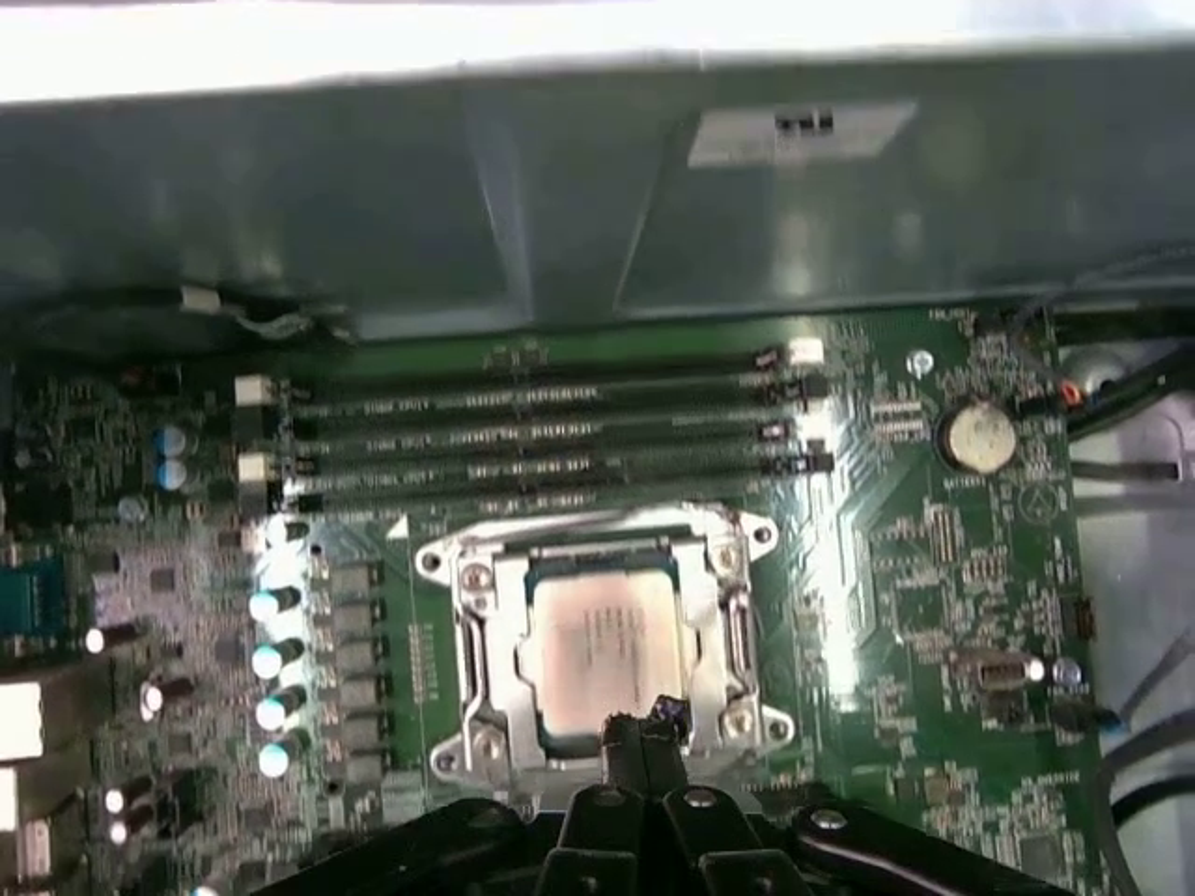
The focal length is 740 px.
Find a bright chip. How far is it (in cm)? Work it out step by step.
Position in the image: (607, 626)
Edge pixels: (543, 658), (682, 646)
Apparent size = √((682 − 543)² + (658 − 646)²) = 140 px
True size ≈ 3.9 cm
Distance from the camera = focal length × true size / apparent size = 740 × 3.9 / 140 = 20.6 cm
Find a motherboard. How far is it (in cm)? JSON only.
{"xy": [363, 583], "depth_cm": 20.4}
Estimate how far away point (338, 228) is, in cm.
13.6
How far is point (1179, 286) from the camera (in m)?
0.225
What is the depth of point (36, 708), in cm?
17.7
